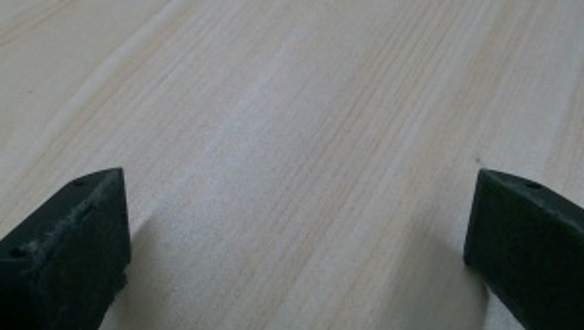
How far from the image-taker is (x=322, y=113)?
0.123 m

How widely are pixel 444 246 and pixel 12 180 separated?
0.111m

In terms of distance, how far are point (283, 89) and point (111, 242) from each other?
68 mm

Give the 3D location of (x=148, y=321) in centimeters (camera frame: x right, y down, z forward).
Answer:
(-3.2, 3.5, 9.3)

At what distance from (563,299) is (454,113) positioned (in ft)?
0.216

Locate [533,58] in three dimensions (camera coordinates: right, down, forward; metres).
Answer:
(0.075, -0.033, 0.139)

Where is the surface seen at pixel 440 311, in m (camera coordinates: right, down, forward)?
(0.034, 0.033, 0.100)

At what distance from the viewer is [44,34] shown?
13.1cm

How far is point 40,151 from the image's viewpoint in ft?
0.365

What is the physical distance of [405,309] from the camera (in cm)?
9.9

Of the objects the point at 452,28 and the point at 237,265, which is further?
the point at 452,28

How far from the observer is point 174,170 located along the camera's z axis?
0.365 ft

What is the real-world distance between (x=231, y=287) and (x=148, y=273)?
0.020 meters

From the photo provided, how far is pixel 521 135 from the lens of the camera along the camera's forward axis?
0.124 metres

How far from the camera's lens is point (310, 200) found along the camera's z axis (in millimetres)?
110

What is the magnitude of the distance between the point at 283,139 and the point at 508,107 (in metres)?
0.067

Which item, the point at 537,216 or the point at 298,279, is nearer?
the point at 537,216

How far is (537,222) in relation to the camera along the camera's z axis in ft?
0.248

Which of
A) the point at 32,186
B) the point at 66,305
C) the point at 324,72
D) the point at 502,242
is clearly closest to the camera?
the point at 66,305

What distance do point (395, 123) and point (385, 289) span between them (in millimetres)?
47

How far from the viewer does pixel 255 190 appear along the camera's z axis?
0.362 ft

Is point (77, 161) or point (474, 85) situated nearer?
point (77, 161)

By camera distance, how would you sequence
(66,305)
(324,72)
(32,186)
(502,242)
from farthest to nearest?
(324,72)
(32,186)
(502,242)
(66,305)
